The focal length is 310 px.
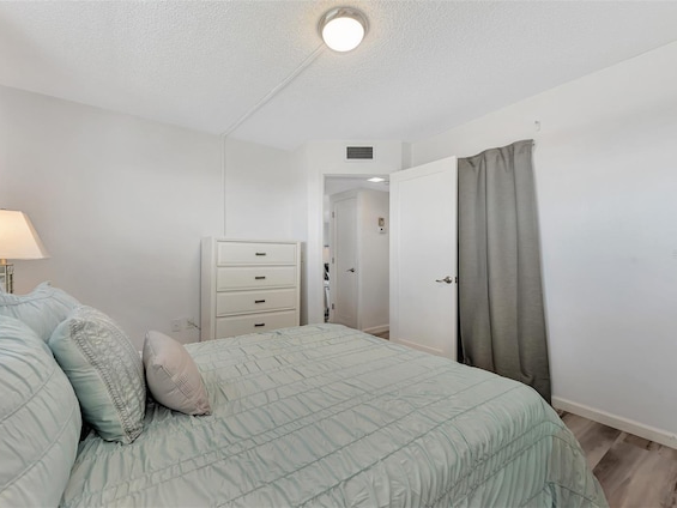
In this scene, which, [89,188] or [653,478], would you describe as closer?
[653,478]

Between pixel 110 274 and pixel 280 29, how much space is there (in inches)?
91.9

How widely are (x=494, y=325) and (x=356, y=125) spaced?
214cm

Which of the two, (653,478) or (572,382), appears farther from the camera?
(572,382)

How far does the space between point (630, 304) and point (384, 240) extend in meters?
3.17

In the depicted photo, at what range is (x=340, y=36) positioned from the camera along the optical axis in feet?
5.27

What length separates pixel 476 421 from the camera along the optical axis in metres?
0.98

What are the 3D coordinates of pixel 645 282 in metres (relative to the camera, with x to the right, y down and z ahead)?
(1.91, 0.17, 1.96)

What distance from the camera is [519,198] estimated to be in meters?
2.42

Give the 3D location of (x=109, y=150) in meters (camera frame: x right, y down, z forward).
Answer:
(-1.96, -0.89, 2.58)

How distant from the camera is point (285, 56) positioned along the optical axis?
193 centimetres

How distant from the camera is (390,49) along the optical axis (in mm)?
1871

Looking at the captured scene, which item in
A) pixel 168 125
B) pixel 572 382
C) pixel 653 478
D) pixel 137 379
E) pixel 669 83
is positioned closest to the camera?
pixel 137 379

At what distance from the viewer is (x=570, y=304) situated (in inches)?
88.8

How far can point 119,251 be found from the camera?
262 cm

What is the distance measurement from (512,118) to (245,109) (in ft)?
7.36

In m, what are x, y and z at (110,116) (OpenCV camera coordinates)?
(-1.95, -1.17, 2.59)

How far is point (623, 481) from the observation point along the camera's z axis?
5.08 ft

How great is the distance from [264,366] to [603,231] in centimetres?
234

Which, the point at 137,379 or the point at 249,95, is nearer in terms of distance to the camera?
the point at 137,379

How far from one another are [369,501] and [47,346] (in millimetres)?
913

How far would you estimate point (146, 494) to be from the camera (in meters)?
0.65

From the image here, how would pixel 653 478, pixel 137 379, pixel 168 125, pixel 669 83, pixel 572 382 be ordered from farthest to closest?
pixel 168 125 > pixel 572 382 > pixel 669 83 > pixel 653 478 > pixel 137 379
